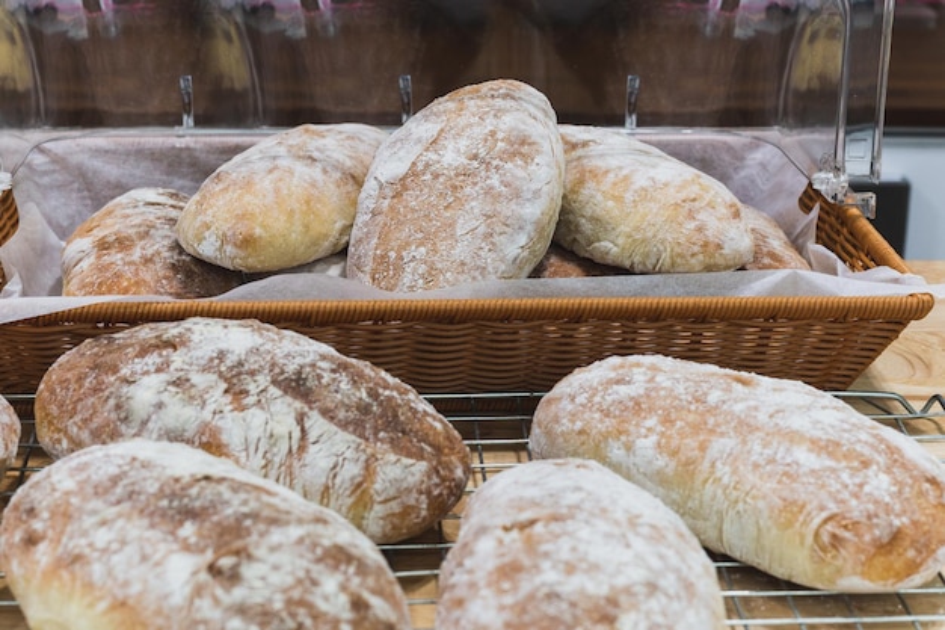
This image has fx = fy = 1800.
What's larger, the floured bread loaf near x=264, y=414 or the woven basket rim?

That would be the woven basket rim.

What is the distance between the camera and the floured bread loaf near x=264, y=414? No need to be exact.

955 millimetres or so.

